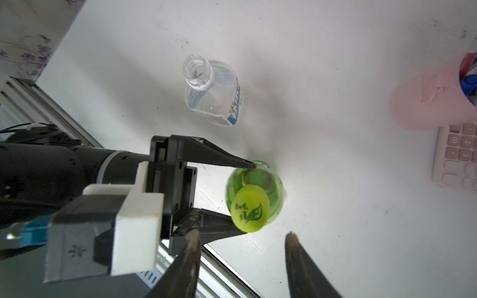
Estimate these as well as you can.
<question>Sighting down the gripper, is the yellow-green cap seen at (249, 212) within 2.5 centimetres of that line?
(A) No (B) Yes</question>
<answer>B</answer>
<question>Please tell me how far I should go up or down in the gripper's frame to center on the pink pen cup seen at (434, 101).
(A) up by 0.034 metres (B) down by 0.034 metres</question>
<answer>A</answer>
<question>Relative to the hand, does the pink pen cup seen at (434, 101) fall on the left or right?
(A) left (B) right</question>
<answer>B</answer>
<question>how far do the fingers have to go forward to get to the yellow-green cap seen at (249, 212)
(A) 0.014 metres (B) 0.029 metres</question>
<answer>B</answer>
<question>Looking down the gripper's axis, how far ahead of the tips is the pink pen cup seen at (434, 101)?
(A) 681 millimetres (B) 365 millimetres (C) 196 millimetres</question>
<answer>C</answer>
